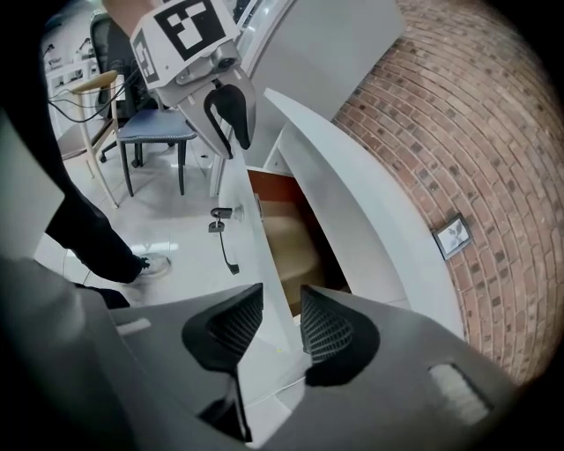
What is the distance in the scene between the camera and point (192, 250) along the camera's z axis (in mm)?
610

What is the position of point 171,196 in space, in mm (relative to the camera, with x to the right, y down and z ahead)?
(-689, -145, 692)

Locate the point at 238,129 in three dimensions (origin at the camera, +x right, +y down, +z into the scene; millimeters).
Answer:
(-62, -130, 166)

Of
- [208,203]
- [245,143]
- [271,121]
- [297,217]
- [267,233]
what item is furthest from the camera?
[208,203]

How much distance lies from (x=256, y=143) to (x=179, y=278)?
2.486 feet

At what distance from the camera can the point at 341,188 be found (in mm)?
139

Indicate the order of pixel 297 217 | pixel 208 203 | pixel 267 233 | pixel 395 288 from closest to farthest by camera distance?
pixel 395 288 < pixel 267 233 < pixel 297 217 < pixel 208 203

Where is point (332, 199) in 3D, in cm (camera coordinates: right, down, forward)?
(6.1, -2.4, 15.3)

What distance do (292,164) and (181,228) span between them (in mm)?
723

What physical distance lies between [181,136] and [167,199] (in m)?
0.42

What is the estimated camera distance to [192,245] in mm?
623

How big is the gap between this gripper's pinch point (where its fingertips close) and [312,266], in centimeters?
24.0

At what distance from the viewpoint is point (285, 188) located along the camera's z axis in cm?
35.5

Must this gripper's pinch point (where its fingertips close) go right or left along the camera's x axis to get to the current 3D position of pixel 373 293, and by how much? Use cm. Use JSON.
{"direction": "right", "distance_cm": 10.2}

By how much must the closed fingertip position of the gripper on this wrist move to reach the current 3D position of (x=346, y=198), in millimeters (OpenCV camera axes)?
(78, -76, 29)

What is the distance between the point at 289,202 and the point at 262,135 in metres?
0.40

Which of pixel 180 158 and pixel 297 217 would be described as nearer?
pixel 297 217

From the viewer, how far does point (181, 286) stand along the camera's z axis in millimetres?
502

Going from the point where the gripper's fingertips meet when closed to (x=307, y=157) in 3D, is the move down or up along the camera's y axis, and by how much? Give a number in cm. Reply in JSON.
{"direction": "up", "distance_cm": 14.4}

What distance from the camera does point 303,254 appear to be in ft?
1.09

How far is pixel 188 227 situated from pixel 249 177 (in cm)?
60.0

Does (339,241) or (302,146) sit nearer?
(339,241)

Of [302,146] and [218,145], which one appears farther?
[302,146]

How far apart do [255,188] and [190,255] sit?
0.55 metres

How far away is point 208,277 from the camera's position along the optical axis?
1.896ft

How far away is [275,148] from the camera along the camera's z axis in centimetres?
25.4

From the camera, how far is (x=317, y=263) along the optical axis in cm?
33.2
